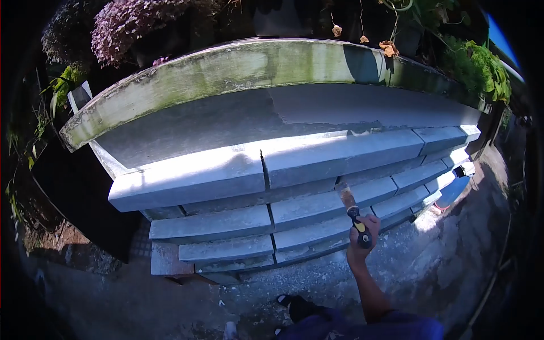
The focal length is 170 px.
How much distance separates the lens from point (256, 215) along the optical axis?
25.29 inches

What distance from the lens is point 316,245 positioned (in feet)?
3.549

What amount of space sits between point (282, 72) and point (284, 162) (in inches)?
8.97

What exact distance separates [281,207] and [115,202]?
0.607 m

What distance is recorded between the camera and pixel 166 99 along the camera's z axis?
0.236m

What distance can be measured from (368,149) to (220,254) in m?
0.796

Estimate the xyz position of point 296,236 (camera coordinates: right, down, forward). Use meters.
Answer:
(0.123, 0.336, 0.848)

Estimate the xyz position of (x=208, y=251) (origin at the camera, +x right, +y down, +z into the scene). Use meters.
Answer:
(-0.333, 0.415, 0.794)

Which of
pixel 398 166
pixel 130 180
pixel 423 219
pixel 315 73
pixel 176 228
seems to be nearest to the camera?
pixel 315 73

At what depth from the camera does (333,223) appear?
0.892 meters

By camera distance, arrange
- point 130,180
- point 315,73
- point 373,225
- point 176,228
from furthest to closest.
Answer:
point 176,228 > point 130,180 > point 373,225 > point 315,73

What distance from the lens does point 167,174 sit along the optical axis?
1.391 feet

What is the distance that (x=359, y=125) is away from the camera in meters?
0.474

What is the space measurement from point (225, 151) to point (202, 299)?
4.997ft

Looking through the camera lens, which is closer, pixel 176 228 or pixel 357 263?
pixel 357 263

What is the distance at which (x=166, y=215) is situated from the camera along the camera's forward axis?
60.5cm

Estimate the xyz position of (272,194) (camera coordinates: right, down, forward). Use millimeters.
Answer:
(2, 87, 641)

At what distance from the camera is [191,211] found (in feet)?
2.043

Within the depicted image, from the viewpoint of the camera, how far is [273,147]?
1.545 ft

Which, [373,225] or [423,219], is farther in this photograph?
[423,219]

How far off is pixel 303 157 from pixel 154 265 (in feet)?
4.727

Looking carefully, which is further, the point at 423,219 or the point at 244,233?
the point at 423,219

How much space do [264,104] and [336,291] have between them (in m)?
1.611
